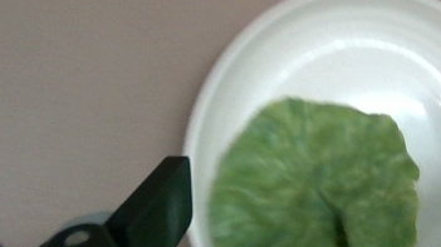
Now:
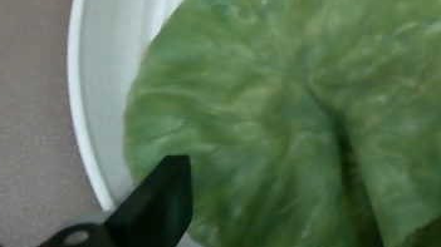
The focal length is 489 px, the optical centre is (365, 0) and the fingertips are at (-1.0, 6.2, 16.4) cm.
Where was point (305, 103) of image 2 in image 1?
[317, 201]
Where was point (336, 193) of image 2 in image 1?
out of view
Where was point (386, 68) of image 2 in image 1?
[367, 182]
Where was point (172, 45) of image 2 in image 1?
[236, 158]
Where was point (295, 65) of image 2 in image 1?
[312, 177]
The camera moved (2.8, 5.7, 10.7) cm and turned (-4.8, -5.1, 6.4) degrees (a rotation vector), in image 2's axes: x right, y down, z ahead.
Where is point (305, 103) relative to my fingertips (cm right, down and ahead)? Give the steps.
In image 1: (317, 201)
Lens distortion: small
Without the rotation = (317, 201) rotated by (4.8, 5.1, -6.4) degrees = (381, 156)
Parallax in x = 381 - 305 = 76 px
Pixels from centre = 381 - 365 = 16 px
Depth = (focal length * move right - pixels from centre * move ahead) / parallax = (489 * 2.8 - 16 * 10.7) / 76 = (1369.2 - 171.2) / 76 = 1198 / 76 = 15.8 cm
Right of the camera = (x - centre x) * depth / focal length = (305 - 365) * 15.8 / 489 = -1.9 cm
Down from the camera = (y - centre y) * depth / focal length = (103 - 0) * 15.8 / 489 = 3.3 cm
From the fingertips = (right, down, depth) - fingertips = (-1.9, 3.3, 15.8) - (-1.0, 6.2, 16.4) = (-0.9, -2.9, -0.6) cm
Would the fingertips close on that exact spot? no
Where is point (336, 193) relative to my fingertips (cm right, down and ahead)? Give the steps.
In image 1: out of view, so can't triangulate
Depth by eye: about 14.8 cm
Right of the camera = (x - centre x) * depth / focal length = (336 - 365) * 14.8 / 489 = -0.9 cm
Down from the camera = (y - centre y) * depth / focal length = (193 - 0) * 14.8 / 489 = 5.8 cm
From the fingertips = (right, down, depth) - fingertips = (-0.9, 5.8, 14.8) - (-1.0, 6.2, 16.4) = (0.1, -0.4, -1.6) cm
Would the fingertips close on that exact spot? yes
